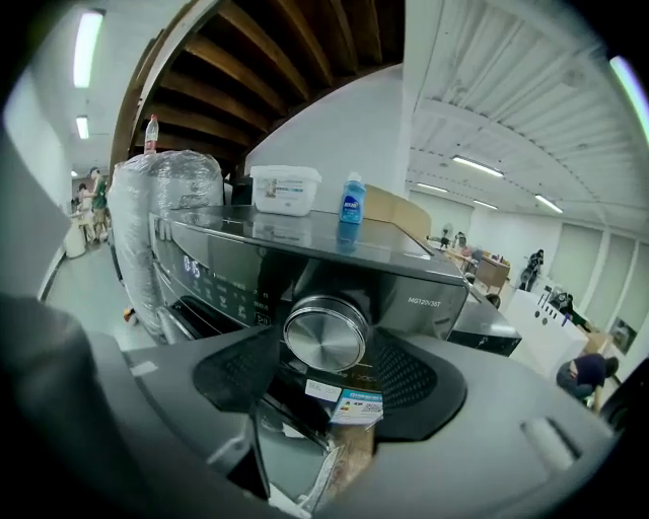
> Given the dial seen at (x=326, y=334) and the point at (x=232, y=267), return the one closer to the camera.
dial seen at (x=326, y=334)
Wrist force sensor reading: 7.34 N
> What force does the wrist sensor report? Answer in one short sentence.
The wrist force sensor reports 7.34 N.
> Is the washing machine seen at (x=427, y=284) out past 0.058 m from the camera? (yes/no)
yes
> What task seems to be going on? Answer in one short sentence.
The gripper seems to be about to turn the control knob on the front of an appliance.
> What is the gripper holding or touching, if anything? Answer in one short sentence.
The gripper's fingers are around the round silver knob, or very close to it.
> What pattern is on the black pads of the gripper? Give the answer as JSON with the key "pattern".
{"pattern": "small dots"}
